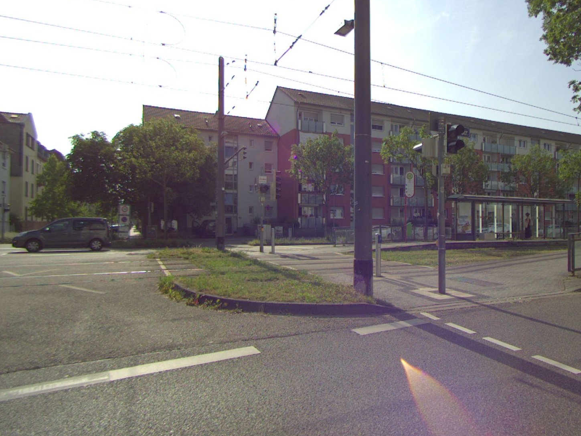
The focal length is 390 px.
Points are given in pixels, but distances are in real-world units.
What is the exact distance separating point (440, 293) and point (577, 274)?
13.0 feet

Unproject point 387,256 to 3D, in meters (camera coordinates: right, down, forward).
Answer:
(3.46, 1.31, 13.70)

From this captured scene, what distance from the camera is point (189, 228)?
45.4 m

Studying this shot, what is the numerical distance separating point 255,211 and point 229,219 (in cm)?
322

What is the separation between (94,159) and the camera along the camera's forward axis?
34741 millimetres

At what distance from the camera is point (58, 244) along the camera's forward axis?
2164 cm

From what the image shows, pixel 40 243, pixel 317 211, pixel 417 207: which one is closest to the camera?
pixel 40 243

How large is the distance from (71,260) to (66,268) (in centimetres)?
401

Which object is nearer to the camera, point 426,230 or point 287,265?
point 287,265

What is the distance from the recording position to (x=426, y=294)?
740cm

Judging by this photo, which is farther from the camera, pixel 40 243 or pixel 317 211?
pixel 317 211

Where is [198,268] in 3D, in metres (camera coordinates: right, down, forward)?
(-2.51, 1.34, 11.20)

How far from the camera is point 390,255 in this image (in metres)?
14.1

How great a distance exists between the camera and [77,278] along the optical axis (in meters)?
10.1

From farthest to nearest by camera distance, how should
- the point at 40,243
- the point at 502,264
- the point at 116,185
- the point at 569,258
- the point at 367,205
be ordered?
the point at 116,185
the point at 40,243
the point at 502,264
the point at 569,258
the point at 367,205

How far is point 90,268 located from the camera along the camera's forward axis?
469 inches

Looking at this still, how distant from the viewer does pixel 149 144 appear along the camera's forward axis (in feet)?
93.9

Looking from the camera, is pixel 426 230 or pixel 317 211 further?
pixel 317 211

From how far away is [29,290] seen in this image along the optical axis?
837cm

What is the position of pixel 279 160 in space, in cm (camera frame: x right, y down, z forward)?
(-126, -665, 4773)

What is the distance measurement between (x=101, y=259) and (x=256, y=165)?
3363 cm

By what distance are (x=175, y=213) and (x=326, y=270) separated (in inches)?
1149

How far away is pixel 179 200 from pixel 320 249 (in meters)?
24.1
